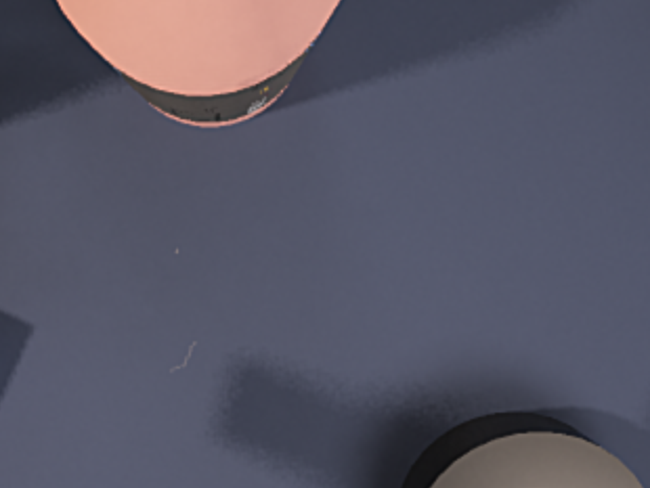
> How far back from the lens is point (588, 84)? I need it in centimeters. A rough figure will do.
around 23 cm
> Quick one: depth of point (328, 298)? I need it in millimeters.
around 225 mm
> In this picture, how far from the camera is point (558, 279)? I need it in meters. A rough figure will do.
around 0.23 m
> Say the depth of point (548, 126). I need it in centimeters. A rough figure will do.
around 23 cm
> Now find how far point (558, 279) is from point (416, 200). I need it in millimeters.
around 45 mm
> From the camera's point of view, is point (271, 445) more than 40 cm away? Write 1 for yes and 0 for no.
0
